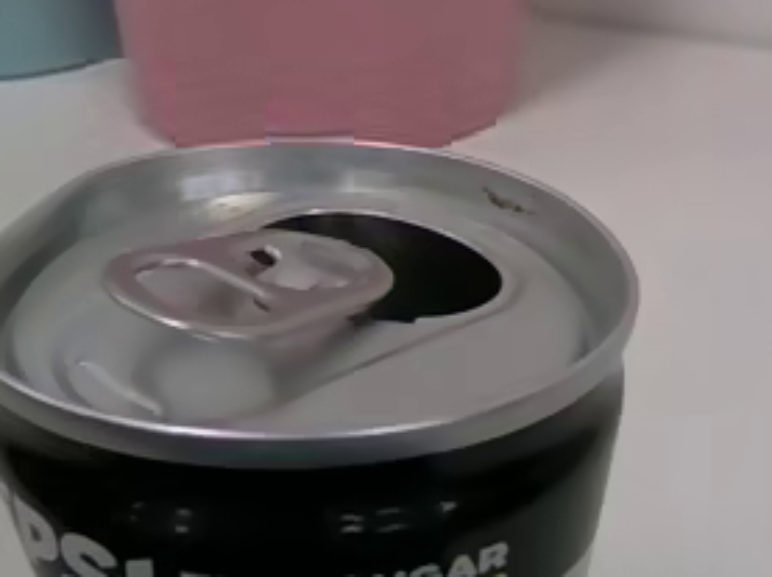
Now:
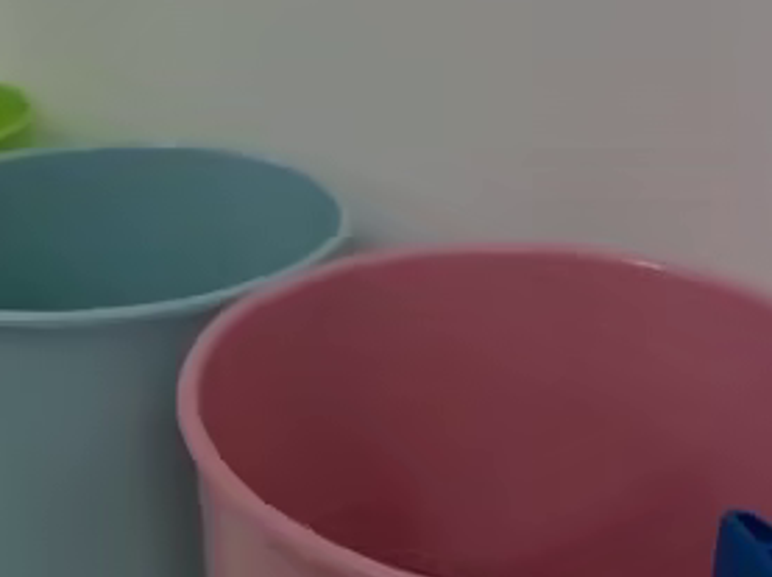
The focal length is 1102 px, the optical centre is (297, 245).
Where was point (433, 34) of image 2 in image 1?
out of view
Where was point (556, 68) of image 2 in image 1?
out of view
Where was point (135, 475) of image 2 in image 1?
out of view
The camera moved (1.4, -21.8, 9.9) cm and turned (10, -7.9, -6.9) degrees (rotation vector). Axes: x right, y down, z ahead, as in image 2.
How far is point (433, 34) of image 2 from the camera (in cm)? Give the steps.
Same point in image 1: out of view, so can't triangulate
Estimated depth ≈ 36.9 cm
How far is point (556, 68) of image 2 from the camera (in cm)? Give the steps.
Same point in image 1: out of view, so can't triangulate
Estimated depth ≈ 34.3 cm
